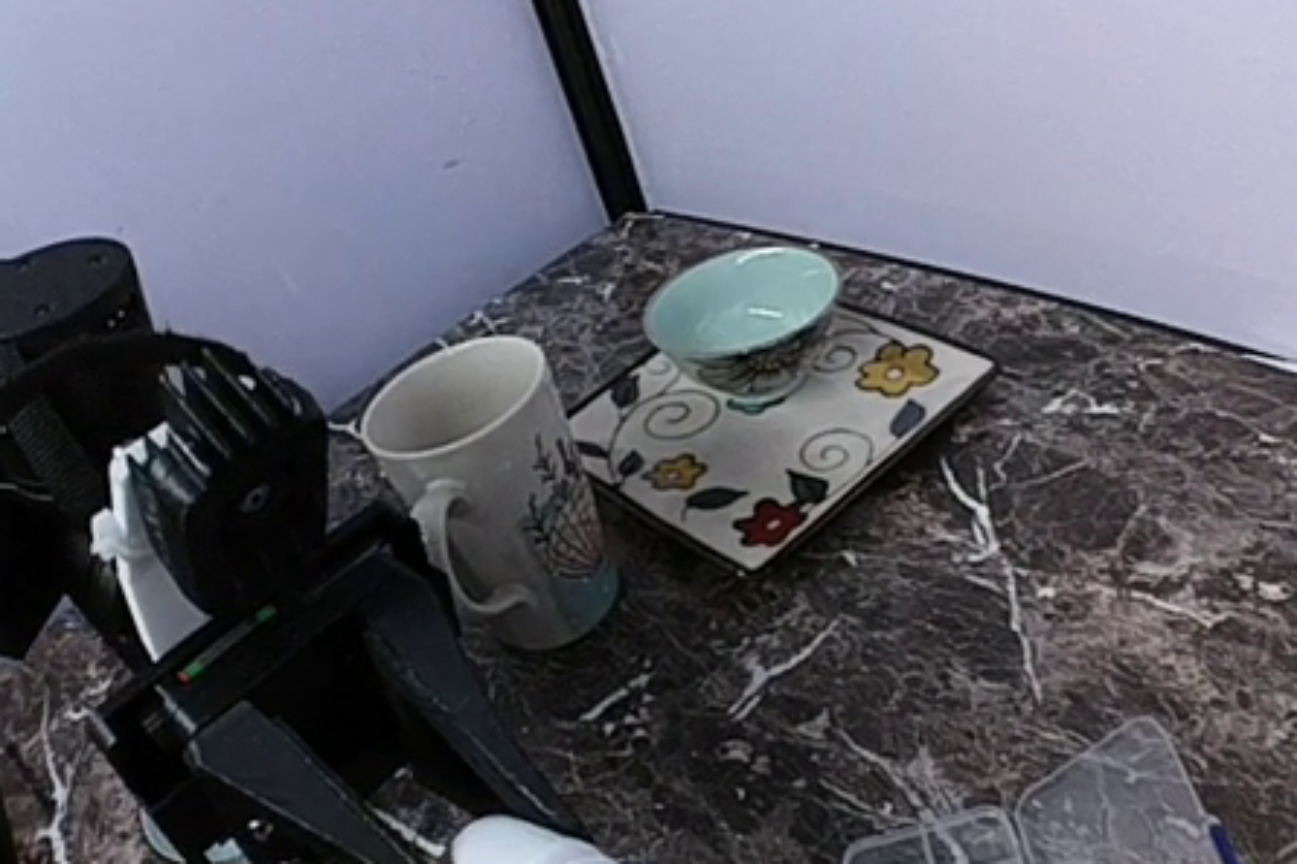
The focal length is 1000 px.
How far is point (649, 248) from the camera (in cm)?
83.1
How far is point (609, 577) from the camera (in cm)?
50.8
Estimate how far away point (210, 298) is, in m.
0.727
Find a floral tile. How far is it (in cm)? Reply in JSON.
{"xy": [734, 475], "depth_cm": 55.3}
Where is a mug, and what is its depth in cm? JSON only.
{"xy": [495, 548], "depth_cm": 44.7}
